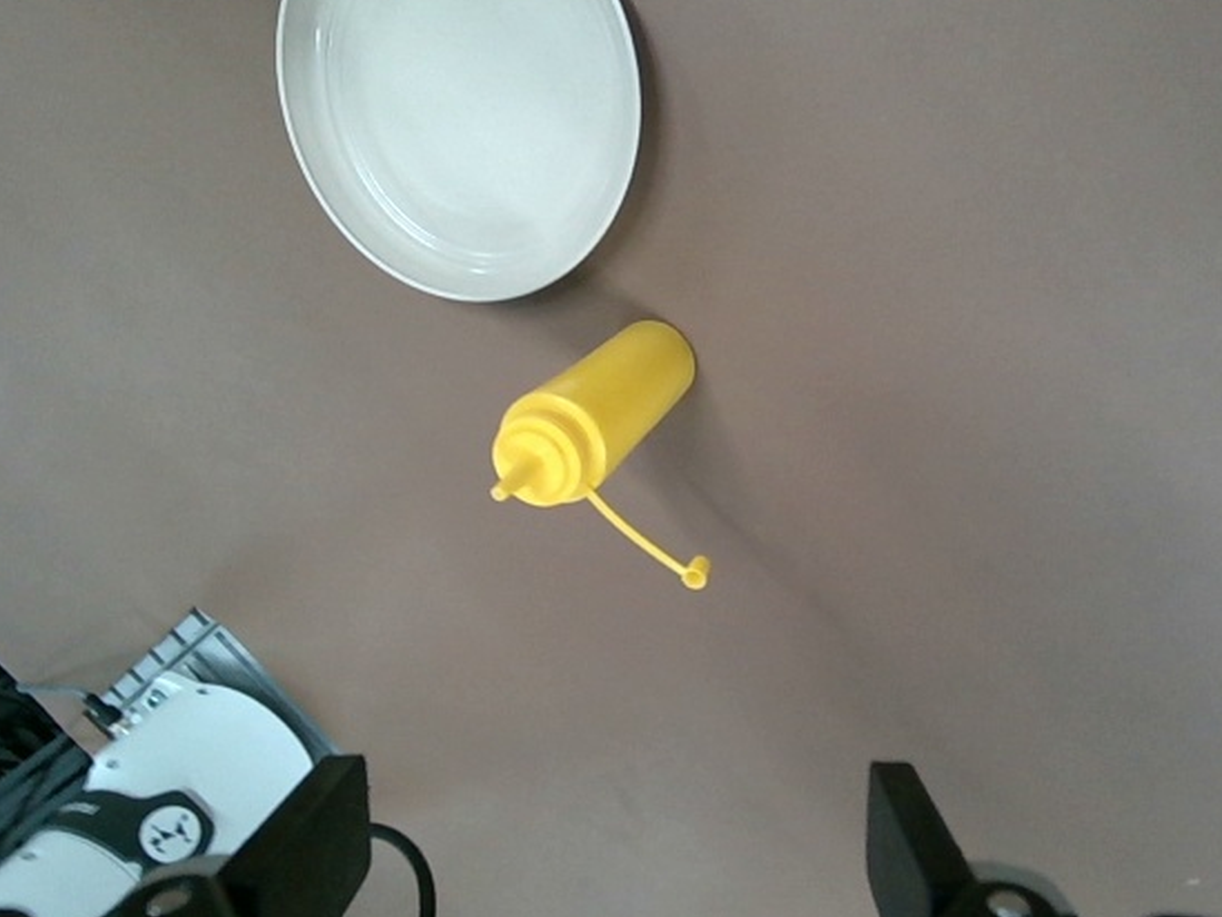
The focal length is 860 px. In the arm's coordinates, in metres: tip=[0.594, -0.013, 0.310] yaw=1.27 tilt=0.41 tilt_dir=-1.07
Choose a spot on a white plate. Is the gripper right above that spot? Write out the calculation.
White plate: pixel (457, 65)
Spot straight below the gripper: (829, 352)
Offset right in the image ≈ -0.194 m
Offset up in the image ≈ 0.138 m
Image right, in the arm's axes = (cos(yaw), sin(yaw)) = (cos(1.27), sin(1.27)) = (0.296, 0.955)
Image up, in the arm's axes = (-sin(yaw), cos(yaw)) = (-0.955, 0.296)
Move = offset right × image right + offset up × image up = -0.194 × (0.296, 0.955) + 0.138 × (-0.955, 0.296) = (-0.189, -0.144) m
New position = tip + move = (0.594, -0.013) + (-0.189, -0.144) = (0.405, -0.157) m
Length of the move = √((-0.189)² + (-0.144)²) = 0.238 m
Lined up (within 0.02 m)? 0.238 ≥ 0.02, so no
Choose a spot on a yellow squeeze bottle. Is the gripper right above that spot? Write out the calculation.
Yellow squeeze bottle: pixel (570, 430)
Spot straight below the gripper: (829, 352)
Offset right in the image ≈ -0.084 m
Offset up in the image ≈ 0.000 m
Image right, in the arm's axes = (cos(yaw), sin(yaw)) = (cos(1.27), sin(1.27)) = (0.296, 0.955)
Image up, in the arm's axes = (-sin(yaw), cos(yaw)) = (-0.955, 0.296)
Move = offset right × image right + offset up × image up = -0.084 × (0.296, 0.955) + 0.000 × (-0.955, 0.296) = (-0.025, -0.080) m
New position = tip + move = (0.594, -0.013) + (-0.025, -0.080) = (0.569, -0.093) m
Length of the move = √((-0.025)² + (-0.080)²) = 0.084 m
Lined up (within 0.02 m)? 0.084 ≥ 0.02, so no
